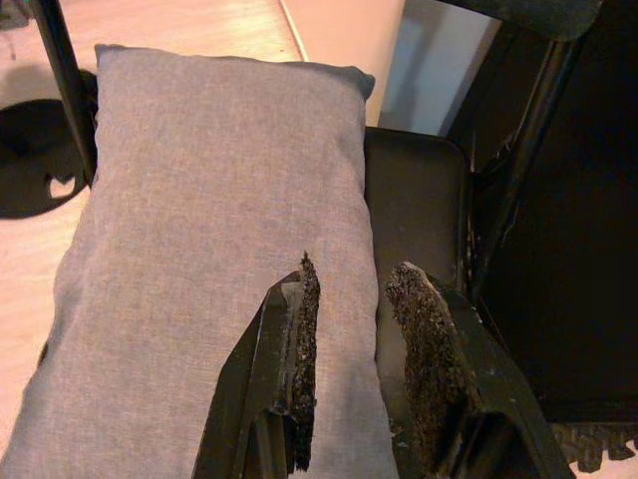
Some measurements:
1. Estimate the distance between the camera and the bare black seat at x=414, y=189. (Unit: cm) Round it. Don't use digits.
Forty-six centimetres.
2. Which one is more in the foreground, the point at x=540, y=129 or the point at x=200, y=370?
The point at x=200, y=370.
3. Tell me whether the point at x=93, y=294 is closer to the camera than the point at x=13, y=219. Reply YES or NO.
YES.
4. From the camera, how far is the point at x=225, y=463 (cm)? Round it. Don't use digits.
Six centimetres.
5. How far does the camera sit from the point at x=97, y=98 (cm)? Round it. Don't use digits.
Thirty-nine centimetres.
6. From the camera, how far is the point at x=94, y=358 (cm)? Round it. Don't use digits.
Twenty-five centimetres.
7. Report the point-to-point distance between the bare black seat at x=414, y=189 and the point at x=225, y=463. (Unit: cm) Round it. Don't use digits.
Forty-two centimetres.
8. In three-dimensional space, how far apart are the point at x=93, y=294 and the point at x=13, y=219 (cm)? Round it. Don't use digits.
Seventy-eight centimetres.
